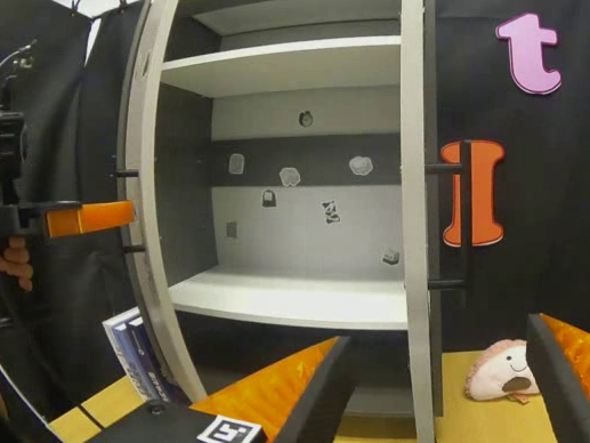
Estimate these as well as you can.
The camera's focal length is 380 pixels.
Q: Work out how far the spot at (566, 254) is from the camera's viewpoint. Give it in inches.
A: Roughly 32.6 in from the viewpoint.
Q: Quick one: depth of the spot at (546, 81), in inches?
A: The camera is 30.3 in from the spot at (546, 81).
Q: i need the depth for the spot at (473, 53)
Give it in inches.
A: The camera is 32.8 in from the spot at (473, 53).
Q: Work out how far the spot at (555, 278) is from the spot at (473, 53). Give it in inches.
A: Around 31.3 in.
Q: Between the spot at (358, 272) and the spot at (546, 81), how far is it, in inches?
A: I'd say 31.1 in.
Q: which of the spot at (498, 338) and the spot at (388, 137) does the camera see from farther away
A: That's the spot at (498, 338).
